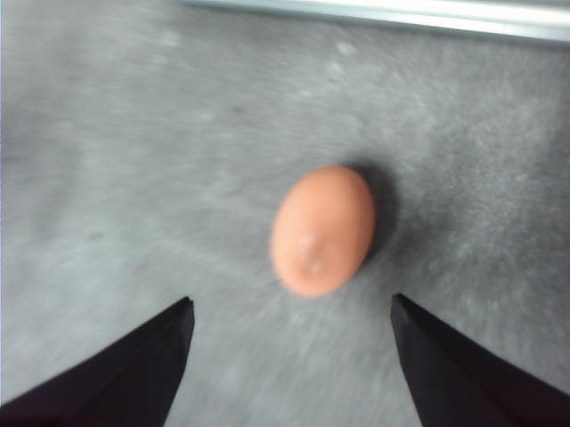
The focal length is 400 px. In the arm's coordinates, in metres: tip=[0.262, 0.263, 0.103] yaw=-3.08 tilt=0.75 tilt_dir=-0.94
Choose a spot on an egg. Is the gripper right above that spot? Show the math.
Egg: pixel (323, 224)
Spot straight below the gripper: (364, 310)
Gap right in the picture ≈ -0.006 m
Gap up in the picture ≈ 0.034 m
Picture right, in the arm's axes = (cos(yaw), sin(yaw)) = (cos(-3.08), sin(-3.08)) = (-0.998, -0.062)
Picture up, in the arm's axes = (-sin(yaw), cos(yaw)) = (0.062, -0.998)
Move = gap right × picture right + gap up × picture up = -0.006 × (-0.998, -0.062) + 0.034 × (0.062, -0.998) = (0.008, -0.034) m
Target = tip + move = (0.262, 0.263) + (0.008, -0.034) = (0.270, 0.229) m
Length of the move = √(0.008² + (-0.034)²) = 0.035 m
Lined up (within 0.02 m)? 0.035 ≥ 0.02, so no
